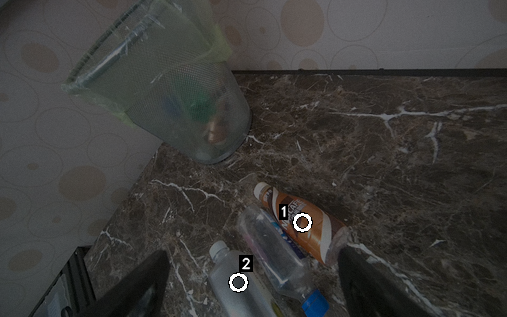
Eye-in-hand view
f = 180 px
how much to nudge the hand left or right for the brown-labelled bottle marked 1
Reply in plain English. Around 7.0 centimetres to the right.
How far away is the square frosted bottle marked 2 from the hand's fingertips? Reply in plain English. Something like 20.3 centimetres.
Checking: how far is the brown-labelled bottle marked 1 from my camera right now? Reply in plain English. Roughly 24.6 centimetres from the viewpoint.
